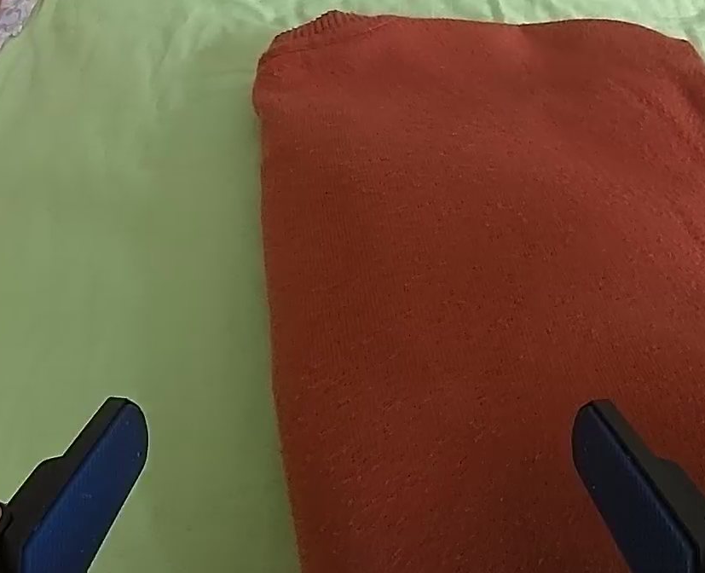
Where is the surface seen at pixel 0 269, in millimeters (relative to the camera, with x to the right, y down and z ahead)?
(-190, -6, 240)

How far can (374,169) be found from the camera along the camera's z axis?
0.642 ft

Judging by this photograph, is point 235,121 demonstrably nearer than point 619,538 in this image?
No

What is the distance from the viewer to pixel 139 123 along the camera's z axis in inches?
11.48

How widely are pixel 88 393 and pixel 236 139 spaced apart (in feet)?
0.50

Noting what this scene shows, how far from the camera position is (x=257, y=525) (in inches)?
6.42

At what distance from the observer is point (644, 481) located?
81mm

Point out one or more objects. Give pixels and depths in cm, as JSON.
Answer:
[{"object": "rust-orange knitted garment", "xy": [507, 345], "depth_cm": 15.2}, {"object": "lime-green bedsheet", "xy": [47, 226], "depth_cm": 25.4}]

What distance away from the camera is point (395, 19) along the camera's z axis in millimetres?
255

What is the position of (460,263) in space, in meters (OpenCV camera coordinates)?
(0.035, -0.007, 0.169)

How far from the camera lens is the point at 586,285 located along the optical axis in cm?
16.0

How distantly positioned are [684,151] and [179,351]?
23.2 cm

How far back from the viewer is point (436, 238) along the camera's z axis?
0.17 meters

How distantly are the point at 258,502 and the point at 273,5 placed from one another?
32.9 cm

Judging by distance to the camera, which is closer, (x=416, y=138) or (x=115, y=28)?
(x=416, y=138)

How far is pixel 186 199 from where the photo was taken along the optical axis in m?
0.25

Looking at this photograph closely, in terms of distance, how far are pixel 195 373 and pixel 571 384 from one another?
137 mm

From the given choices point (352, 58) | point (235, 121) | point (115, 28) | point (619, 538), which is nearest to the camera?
point (619, 538)
